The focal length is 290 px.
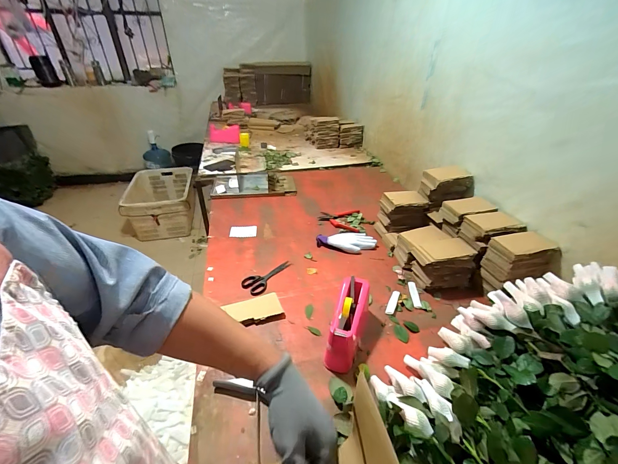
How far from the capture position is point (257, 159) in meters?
1.696

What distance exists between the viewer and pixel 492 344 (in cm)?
57.2

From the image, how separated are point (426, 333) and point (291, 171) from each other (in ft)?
3.639

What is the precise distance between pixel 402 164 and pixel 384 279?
31.92 inches

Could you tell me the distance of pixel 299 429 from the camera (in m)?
0.323

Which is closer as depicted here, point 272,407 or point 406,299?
point 272,407

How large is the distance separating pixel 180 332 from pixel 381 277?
0.662m

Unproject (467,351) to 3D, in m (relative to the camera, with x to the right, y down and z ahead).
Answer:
(0.323, 0.243, 0.592)

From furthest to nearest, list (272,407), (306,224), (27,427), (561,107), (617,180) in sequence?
(306,224) → (561,107) → (617,180) → (272,407) → (27,427)

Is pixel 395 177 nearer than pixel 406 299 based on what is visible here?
No

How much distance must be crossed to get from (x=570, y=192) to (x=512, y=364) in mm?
483

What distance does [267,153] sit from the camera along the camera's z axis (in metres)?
1.739

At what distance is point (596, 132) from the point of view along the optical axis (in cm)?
64.1

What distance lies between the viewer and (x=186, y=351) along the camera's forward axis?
377mm

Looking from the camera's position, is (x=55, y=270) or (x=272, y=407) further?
(x=272, y=407)

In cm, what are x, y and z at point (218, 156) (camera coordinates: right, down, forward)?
(-53.3, -44.8, 171.4)

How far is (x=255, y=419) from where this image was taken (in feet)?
1.841

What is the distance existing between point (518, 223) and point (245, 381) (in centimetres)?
85.7

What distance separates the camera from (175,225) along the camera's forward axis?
2312 mm

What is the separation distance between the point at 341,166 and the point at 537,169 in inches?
38.33

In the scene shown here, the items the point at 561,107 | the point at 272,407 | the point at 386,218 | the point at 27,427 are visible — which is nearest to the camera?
the point at 27,427

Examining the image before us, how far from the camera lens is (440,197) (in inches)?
40.42

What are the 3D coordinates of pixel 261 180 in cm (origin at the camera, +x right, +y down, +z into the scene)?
(-23.3, -25.6, 142.6)
